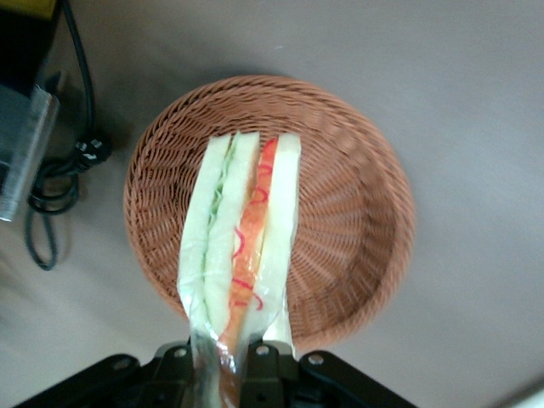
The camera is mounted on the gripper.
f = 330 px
How far into the scene is the spot at (452, 178), counting from the camera in cm?
32.1
Now find how far the sandwich at pixel (242, 246) is from the basket at pixel (357, 221). In cm, please.
21.9
Quick check: how far is the spot at (452, 178) from the spot at (67, 240) in cm?
46.1
If I'm looking through this camera, how far away is the spot at (523, 277) in cm?
33.9
Quick one: depth of the basket at pixel (357, 221) in cm?
34.1
